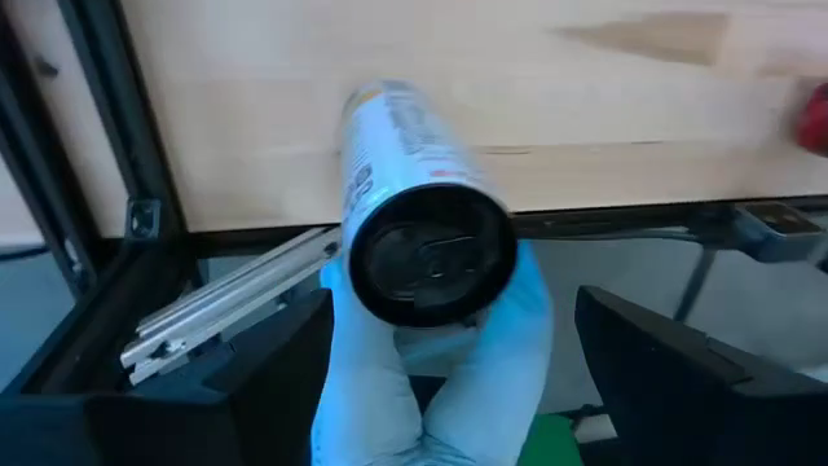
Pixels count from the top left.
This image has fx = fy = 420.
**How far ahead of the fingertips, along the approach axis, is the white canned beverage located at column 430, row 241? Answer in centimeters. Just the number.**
3.3

